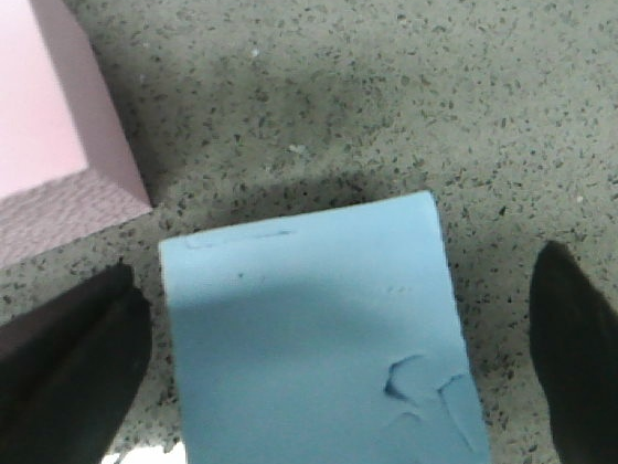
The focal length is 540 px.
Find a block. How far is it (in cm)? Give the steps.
Position in the image: (322, 359)
Endpoints: (177, 380), (460, 330)
Size in pixels = √((460 - 177)² + (380 - 330)²) = 287 px
Physical size ≈ 6.0 cm
Distance = focal length × physical size / size in pixels = 540 × 6.0 / 287 = 11.3 cm
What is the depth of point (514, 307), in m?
0.18
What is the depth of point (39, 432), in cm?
6.6
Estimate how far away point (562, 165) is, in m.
0.19
